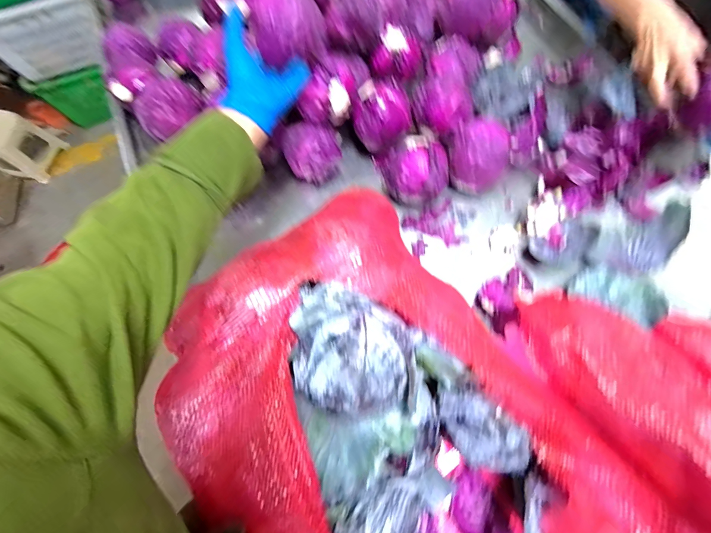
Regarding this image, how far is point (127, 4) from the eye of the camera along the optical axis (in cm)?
101.3

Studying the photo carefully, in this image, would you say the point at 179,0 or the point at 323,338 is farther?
the point at 179,0

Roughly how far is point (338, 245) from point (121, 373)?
0.252 meters

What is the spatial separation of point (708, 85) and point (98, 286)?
857 millimetres

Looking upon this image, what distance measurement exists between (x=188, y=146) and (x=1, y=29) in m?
1.689

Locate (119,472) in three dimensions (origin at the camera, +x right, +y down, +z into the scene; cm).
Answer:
(-15.1, 13.2, 21.4)

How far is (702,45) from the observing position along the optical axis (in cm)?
50.4

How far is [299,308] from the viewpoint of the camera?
1.274 ft

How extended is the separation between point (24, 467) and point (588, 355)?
540 millimetres

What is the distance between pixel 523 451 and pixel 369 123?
61.1cm

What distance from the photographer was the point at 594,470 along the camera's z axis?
0.418 m

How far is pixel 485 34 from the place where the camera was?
0.687 meters

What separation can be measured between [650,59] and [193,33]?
867 millimetres

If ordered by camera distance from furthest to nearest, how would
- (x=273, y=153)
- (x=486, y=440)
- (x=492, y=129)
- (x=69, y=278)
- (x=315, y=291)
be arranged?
(x=273, y=153), (x=492, y=129), (x=486, y=440), (x=315, y=291), (x=69, y=278)

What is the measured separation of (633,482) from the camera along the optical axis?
0.423m

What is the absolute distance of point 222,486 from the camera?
15.37 inches

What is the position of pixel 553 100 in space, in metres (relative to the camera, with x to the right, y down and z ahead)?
(0.442, -0.371, 0.746)

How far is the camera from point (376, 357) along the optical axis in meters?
0.366

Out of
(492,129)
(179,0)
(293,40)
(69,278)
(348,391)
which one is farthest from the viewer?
(179,0)

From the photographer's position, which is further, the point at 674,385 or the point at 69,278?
the point at 674,385

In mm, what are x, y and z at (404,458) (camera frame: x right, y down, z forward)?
(64, 252, 438)

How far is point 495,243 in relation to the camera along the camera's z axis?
671 millimetres

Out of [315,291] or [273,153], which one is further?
[273,153]
